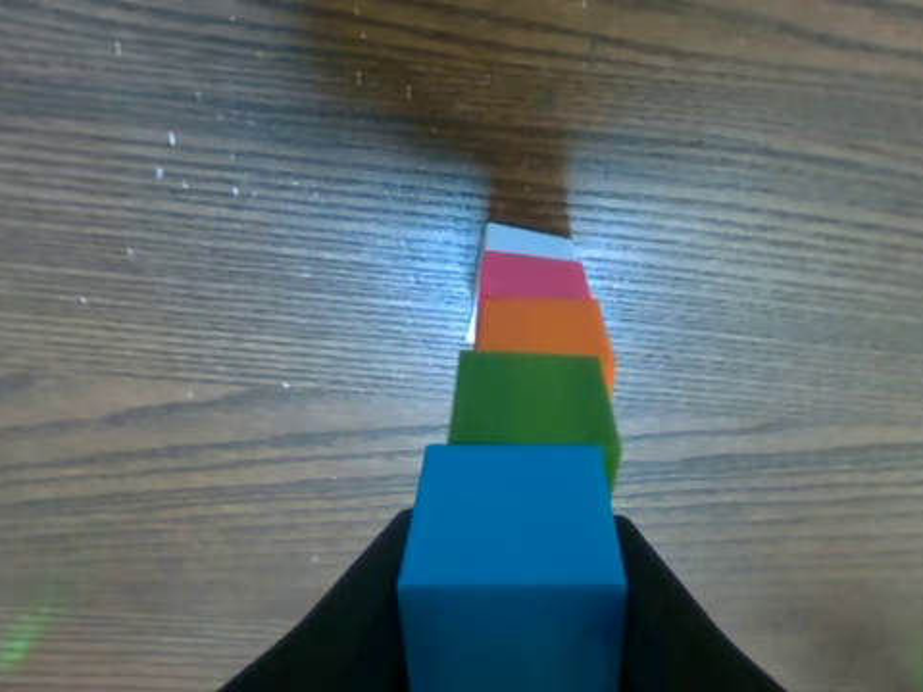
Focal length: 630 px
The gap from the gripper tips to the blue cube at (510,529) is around 23 mm.
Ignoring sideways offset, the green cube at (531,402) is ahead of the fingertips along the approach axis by 13 mm.
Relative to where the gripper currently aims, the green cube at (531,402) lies 2 mm to the right and 19 mm up.
